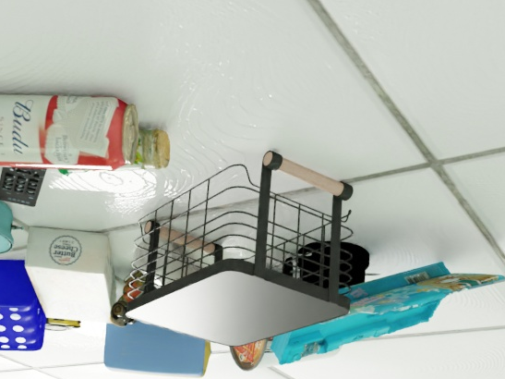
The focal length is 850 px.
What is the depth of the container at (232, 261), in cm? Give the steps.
Endpoints: (113, 306), (349, 305)
Actual span ≈ 25.8 cm
Span in the image = √((349 - 113)² + (306 - 305)²) = 236 px
Depth = focal length × actual span / span in the image = 850 × 25.8 / 236 = 92.9 cm
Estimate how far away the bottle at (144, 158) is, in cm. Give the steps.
Endpoints: (57, 170), (169, 162)
Actual span ≈ 11.0 cm
Span in the image = √((169 - 57)² + (170 - 162)²) = 112 px
Depth = focal length × actual span / span in the image = 850 × 11.0 / 112 = 83.5 cm
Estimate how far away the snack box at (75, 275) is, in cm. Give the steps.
Endpoints: (70, 229), (70, 320)
Actual span ≈ 12.3 cm
Span in the image = 320 - 229 = 91 px
Depth = focal length × actual span / span in the image = 850 × 12.3 / 91 = 114.9 cm
